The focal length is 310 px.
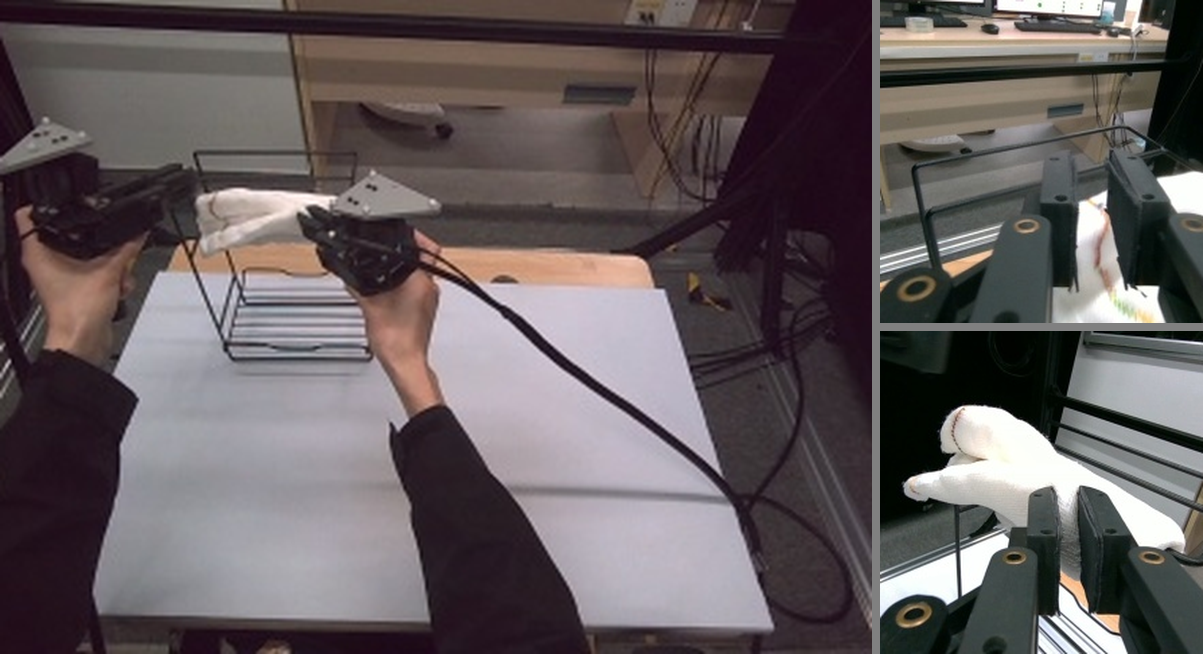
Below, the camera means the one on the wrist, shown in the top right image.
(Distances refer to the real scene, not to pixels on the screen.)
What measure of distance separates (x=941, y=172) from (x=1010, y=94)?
2.004ft

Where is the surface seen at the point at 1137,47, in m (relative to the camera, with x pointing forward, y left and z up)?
(1.582, -0.495, 0.592)

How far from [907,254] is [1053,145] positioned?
1119 mm

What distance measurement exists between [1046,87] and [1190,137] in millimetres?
777

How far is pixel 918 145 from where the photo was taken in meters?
1.774

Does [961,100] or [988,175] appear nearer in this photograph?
[961,100]

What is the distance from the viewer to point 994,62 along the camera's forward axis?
4.298 feet

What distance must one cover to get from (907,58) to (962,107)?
0.312m

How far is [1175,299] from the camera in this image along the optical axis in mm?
69

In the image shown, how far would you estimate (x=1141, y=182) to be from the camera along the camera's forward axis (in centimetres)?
8.4

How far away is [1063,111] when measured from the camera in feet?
5.359

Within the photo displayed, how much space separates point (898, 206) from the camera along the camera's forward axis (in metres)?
1.481

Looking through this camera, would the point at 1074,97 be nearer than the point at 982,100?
No

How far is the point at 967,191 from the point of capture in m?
1.615

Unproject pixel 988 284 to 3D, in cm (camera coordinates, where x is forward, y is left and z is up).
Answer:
(5.3, 0.9, -2.1)

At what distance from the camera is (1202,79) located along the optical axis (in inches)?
55.12

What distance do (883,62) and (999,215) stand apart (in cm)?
79.4

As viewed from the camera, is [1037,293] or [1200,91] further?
[1200,91]

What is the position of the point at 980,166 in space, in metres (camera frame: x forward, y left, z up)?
(1.811, 0.348, -0.028)

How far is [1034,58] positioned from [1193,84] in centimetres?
73.4

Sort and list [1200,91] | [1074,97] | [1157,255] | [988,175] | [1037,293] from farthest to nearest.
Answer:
[988,175], [1074,97], [1200,91], [1157,255], [1037,293]

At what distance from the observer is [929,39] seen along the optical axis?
1187 millimetres

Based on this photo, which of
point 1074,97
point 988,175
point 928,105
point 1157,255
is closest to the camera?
point 1157,255
